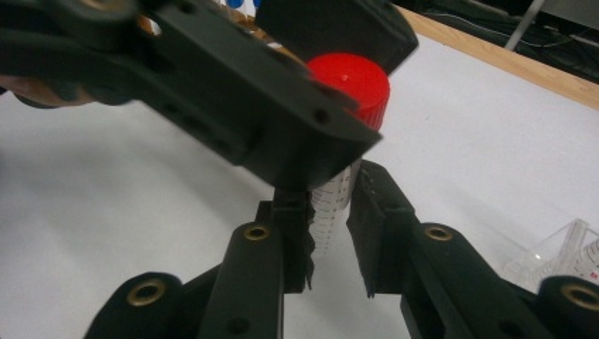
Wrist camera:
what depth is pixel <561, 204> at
The camera is 254 millimeters from pixel <561, 204>.
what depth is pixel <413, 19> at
The camera is 484 millimeters from pixel <413, 19>.
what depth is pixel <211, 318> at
The camera is 49 millimeters from pixel <211, 318>.
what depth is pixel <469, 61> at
The camera is 379 millimeters from pixel <469, 61>.
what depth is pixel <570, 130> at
The camera is 309 millimeters from pixel <570, 130>.
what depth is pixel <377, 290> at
The camera is 83 millimeters from pixel <377, 290>.
